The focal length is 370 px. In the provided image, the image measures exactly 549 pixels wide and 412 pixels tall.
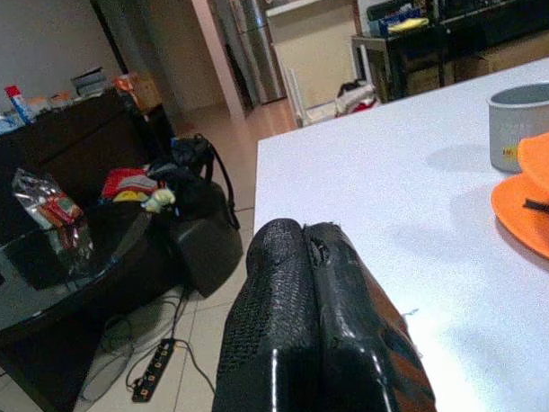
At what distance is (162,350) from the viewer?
119.2 centimetres

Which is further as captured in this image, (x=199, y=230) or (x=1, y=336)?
(x=199, y=230)

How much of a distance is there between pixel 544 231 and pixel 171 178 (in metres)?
1.16

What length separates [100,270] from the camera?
103.5 cm

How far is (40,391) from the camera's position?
103.4cm

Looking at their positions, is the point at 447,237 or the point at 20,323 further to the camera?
the point at 20,323

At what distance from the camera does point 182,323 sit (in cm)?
128.5

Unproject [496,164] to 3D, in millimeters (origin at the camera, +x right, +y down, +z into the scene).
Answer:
(251, -47, 413)

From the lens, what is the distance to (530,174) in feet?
0.95

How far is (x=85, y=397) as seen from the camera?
3.716 feet

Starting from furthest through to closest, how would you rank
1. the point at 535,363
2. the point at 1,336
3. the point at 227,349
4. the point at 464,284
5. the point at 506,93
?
the point at 1,336 → the point at 506,93 → the point at 464,284 → the point at 535,363 → the point at 227,349

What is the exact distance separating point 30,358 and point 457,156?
1.19 metres

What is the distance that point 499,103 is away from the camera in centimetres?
38.0

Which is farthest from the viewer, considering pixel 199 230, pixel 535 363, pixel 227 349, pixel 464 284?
pixel 199 230

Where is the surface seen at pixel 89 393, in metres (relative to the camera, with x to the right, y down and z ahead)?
(-0.575, 0.583, 1.137)

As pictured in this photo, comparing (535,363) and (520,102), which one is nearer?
(535,363)

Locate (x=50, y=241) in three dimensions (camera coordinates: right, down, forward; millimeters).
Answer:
(-807, 128, 1317)

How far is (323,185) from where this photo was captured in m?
0.52

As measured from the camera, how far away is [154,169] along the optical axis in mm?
1312

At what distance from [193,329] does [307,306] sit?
128.0cm

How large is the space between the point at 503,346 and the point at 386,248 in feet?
0.45

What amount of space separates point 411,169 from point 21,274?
1228 millimetres

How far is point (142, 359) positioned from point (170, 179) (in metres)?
0.60
